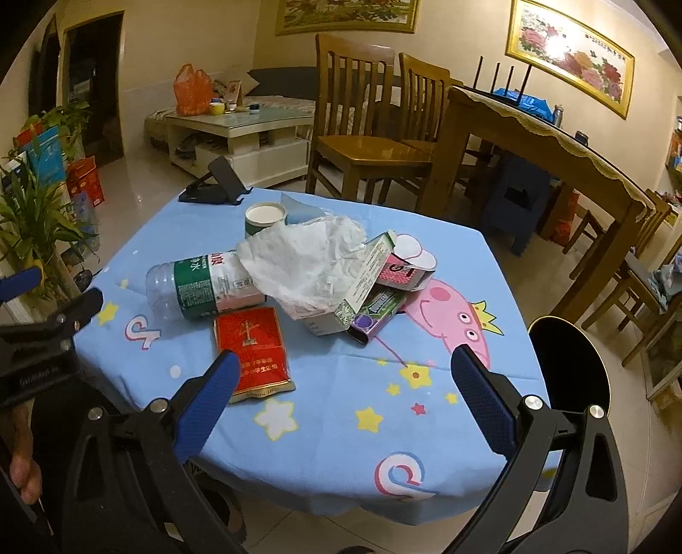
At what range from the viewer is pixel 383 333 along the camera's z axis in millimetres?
264

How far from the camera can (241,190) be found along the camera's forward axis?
462 mm

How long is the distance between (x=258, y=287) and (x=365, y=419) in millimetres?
148

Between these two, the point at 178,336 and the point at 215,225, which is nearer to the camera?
the point at 178,336

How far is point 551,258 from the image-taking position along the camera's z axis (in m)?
1.419

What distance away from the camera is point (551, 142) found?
1.766 feet

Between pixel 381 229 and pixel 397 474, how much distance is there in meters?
0.348

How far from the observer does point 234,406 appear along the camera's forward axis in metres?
0.189

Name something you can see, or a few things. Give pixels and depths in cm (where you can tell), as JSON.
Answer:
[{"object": "flat red cigarette pack", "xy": [254, 352], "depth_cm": 21.4}, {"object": "crumpled white plastic bag", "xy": [307, 260], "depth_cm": 25.8}, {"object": "pink-and-white carton", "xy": [409, 266]}, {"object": "purple box", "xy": [377, 313], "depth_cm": 26.0}, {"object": "blue cartoon tablecloth", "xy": [324, 409], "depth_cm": 19.6}, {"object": "black bin", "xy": [569, 367]}]

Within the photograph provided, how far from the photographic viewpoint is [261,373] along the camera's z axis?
199 millimetres

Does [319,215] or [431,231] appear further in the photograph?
[431,231]

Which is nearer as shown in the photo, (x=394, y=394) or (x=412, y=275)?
(x=394, y=394)

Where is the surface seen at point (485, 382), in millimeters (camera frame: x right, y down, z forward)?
(50, 38, 77)

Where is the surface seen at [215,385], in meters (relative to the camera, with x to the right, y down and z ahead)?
(-0.049, 0.042, 0.084)

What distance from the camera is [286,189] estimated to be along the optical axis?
1.467m

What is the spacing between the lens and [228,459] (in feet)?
0.501

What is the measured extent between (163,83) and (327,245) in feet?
10.944

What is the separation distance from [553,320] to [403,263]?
322 mm
